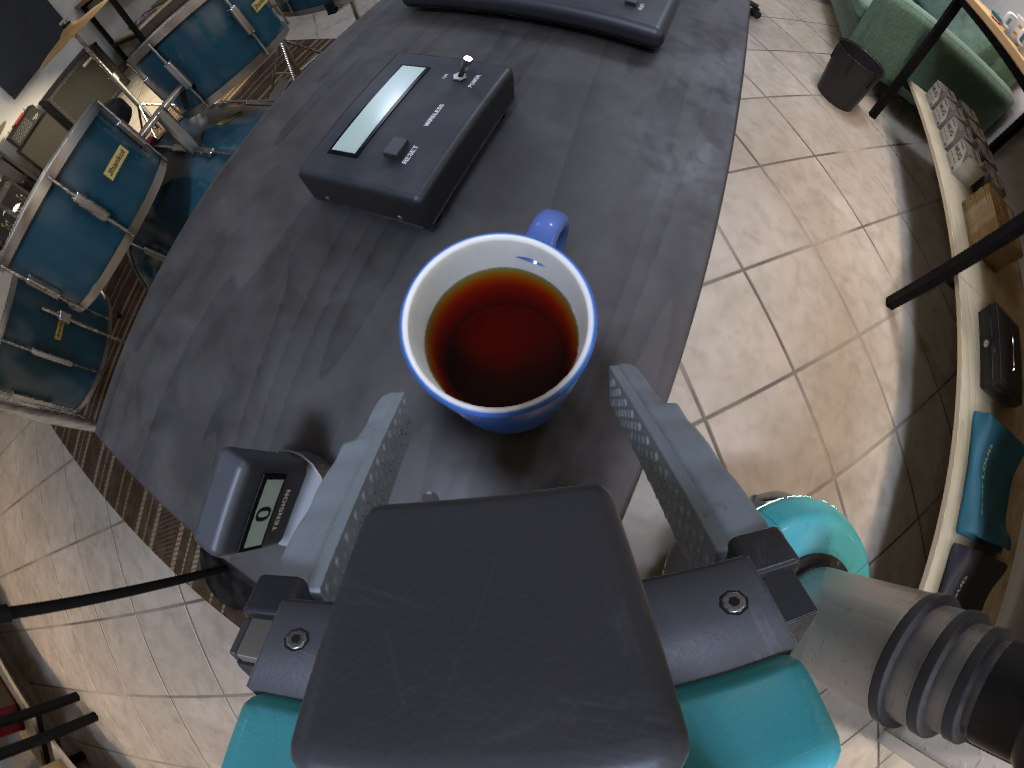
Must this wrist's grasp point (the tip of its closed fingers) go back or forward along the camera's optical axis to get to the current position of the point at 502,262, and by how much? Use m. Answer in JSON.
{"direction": "forward", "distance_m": 0.024}

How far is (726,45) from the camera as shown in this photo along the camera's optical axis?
32.5 cm

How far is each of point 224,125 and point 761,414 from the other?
1.33m

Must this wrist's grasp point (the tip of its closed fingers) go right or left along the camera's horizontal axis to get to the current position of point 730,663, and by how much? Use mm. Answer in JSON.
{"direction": "right", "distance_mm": 30}

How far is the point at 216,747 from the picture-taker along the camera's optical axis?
769 mm

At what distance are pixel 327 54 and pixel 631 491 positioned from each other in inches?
20.66

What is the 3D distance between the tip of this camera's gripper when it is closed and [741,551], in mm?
113

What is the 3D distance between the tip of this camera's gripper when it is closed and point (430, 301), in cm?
5.9

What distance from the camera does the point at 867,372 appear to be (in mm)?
935

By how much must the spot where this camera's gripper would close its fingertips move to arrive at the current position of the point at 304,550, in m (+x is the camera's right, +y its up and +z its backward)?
(-0.047, -0.033, 0.084)

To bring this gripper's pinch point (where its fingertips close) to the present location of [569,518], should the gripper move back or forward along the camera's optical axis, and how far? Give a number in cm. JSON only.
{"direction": "back", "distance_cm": 12.4}

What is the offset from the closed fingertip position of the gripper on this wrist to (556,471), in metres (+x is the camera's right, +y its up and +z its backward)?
(0.028, -0.046, -0.077)

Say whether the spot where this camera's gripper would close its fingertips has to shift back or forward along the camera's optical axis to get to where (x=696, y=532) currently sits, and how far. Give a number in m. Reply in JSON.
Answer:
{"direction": "back", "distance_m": 0.085}

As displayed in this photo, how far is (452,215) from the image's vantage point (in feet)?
0.93

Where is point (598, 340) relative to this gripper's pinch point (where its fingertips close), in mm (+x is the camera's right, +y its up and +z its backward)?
(55, 33, -92)

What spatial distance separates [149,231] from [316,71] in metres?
0.54

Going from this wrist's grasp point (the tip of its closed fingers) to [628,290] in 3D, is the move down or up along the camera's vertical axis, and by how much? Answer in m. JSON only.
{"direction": "up", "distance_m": 0.067}

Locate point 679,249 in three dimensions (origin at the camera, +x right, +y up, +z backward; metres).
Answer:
(0.118, 0.094, -0.271)

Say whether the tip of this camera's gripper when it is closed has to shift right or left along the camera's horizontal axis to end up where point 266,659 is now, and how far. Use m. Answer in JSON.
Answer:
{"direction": "left", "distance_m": 0.037}

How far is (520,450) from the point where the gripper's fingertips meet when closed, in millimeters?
87
